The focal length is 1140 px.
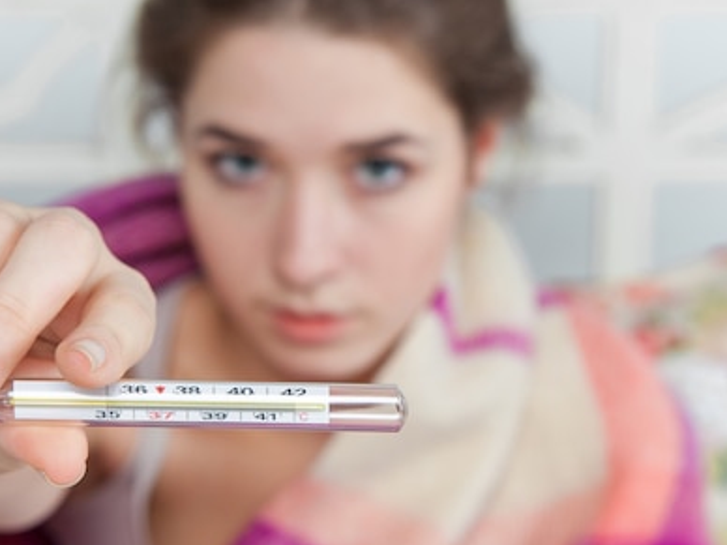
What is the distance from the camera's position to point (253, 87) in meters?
0.66

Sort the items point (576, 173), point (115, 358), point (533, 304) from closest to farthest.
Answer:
1. point (115, 358)
2. point (533, 304)
3. point (576, 173)

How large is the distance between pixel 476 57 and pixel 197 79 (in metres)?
0.18

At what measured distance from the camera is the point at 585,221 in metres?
1.04

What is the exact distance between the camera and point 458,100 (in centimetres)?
73

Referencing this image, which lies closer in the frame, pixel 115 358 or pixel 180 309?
pixel 115 358

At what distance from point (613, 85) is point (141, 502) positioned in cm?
55

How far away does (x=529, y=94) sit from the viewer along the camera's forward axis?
0.84 meters

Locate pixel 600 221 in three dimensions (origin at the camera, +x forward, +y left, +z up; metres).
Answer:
(1.02, -0.21, 0.04)

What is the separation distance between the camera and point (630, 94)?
0.99m

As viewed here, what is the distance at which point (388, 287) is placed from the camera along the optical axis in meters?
0.70

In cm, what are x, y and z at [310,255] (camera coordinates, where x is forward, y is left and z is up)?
(63, 3, 1)

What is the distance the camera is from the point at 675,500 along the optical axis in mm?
684

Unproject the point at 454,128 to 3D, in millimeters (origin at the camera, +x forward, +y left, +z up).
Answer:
(728, -58, 92)

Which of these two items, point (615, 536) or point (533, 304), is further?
point (533, 304)

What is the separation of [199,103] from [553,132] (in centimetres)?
41

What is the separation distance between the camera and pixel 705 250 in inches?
41.2

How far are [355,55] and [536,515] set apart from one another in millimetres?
294

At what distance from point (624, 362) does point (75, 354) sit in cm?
50

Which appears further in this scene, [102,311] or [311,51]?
[311,51]

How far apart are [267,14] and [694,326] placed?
0.42 meters

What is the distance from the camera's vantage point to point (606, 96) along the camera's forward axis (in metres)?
0.99

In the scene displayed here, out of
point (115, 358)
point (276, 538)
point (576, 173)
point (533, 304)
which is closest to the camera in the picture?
point (115, 358)
